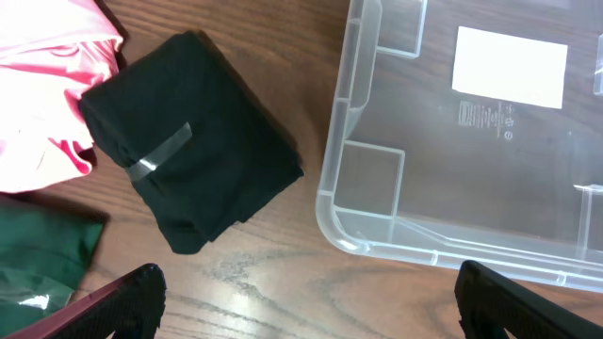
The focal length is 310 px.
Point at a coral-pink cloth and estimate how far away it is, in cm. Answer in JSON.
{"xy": [61, 40], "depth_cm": 26.9}
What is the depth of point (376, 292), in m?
0.309
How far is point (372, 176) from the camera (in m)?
0.316
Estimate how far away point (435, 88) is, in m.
0.326
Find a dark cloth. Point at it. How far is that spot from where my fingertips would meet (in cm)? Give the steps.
Where the fingertips would meet: at (300, 278), depth ≈ 9.5 cm
Dark cloth: at (231, 169), depth ≈ 26.7 cm
Forward = object depth - fingertip depth = 26.7 - 9.5 = 17.2 cm
Right of the fingertips ≈ -6.2 cm
Down from the fingertips ≈ -3.5 cm
Straight-line distance = √(forward² + right² + down²) = √(17.2² + (-6.2)² + (-3.5)²) = 18.6 cm
